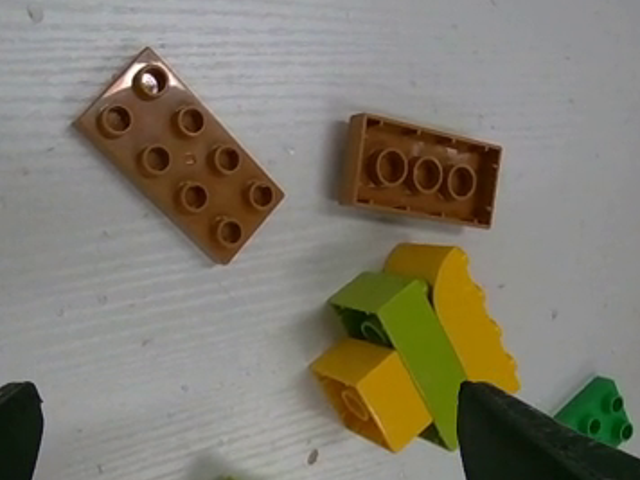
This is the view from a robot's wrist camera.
### Tapping the green brick seen at x=595, y=412 on its left edge sends it which way, toward the centre or away from the centre of the image? Answer in JSON.
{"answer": "away from the centre"}

### If paper is unrolled rightward across the image from beyond both, which of the brown brick seen at x=419, y=169 or the green brick seen at x=595, y=412 vanishes under it second? Answer in JSON.
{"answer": "the green brick"}

### Reading the image from its top edge downward, does the green brick seen at x=595, y=412 come after the brown brick seen at x=419, y=169? Answer in JSON.
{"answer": "yes"}

### Trimming one side off the image so that the brown brick seen at x=419, y=169 stays in, which side goes, the right or left? Answer in JSON.
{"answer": "left"}

### Suppose the arm on whichever side of the frame is closer handles the brown flat plate seen at x=180, y=155. Is that the left-side arm? Answer in JSON.
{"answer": "yes"}

